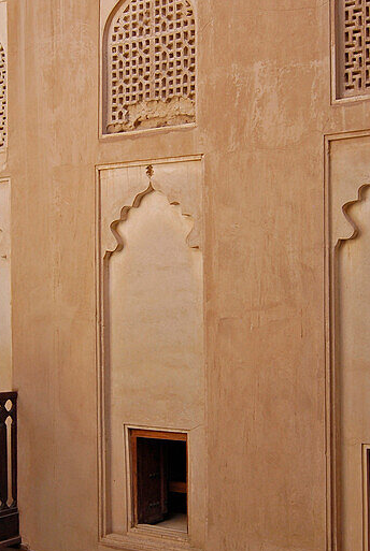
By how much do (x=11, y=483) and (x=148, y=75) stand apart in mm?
3036

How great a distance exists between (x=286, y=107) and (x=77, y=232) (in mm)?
1750

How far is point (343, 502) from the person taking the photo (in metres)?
4.98

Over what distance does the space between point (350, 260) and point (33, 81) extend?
2.77 metres

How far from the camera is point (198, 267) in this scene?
565cm

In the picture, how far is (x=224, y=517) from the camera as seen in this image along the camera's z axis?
210 inches

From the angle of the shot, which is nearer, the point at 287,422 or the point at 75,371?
the point at 287,422

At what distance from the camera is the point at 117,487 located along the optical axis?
594cm

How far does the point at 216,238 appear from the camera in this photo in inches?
215

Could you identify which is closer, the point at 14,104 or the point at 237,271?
the point at 237,271

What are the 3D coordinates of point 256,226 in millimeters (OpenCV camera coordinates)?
(423, -291, 5313)

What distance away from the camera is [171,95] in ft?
18.9

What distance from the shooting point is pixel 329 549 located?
16.2 ft

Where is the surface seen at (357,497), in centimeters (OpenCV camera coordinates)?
(96, 124, 493)

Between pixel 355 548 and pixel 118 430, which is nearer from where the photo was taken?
pixel 355 548

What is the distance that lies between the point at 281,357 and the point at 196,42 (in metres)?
2.04

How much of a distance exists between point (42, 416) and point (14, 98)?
7.63 feet

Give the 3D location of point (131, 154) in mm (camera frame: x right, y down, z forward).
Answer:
(-352, -797, 5891)

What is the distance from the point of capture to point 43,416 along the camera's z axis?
6.26 meters

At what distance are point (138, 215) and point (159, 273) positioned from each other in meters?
0.43

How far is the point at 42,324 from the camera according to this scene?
6312mm
